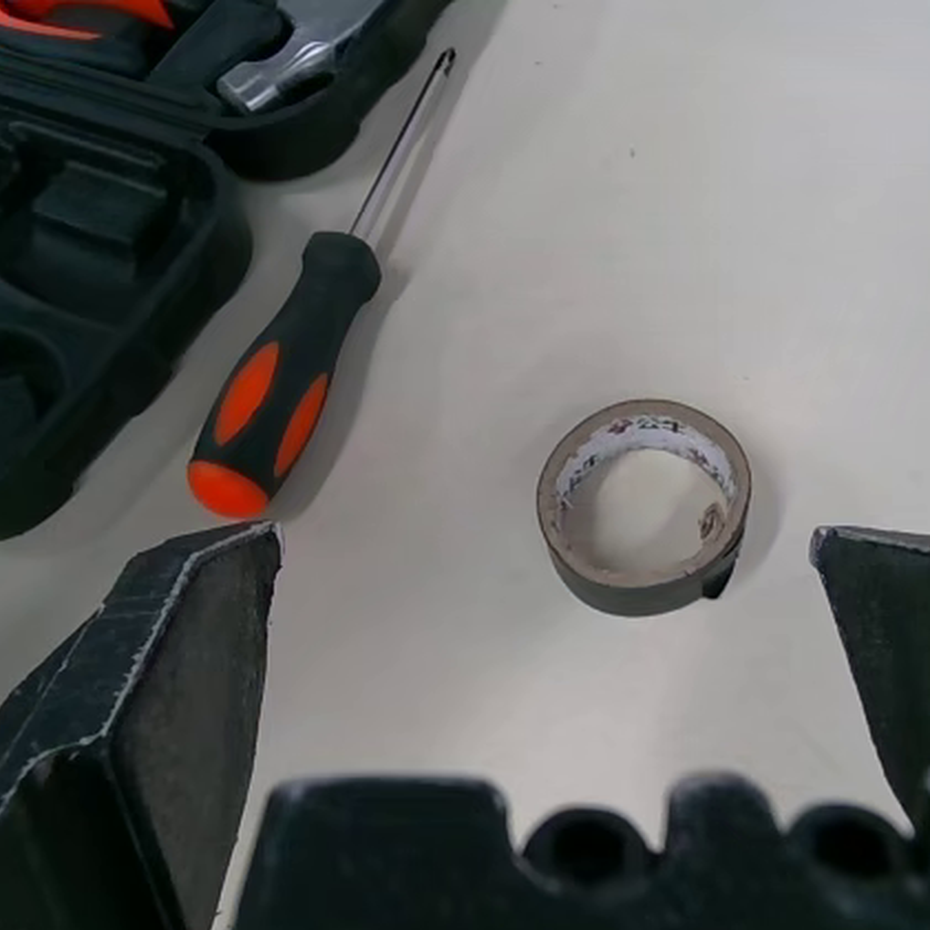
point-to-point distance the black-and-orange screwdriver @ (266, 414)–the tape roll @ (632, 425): 9.5 centimetres
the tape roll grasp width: 4.8 centimetres
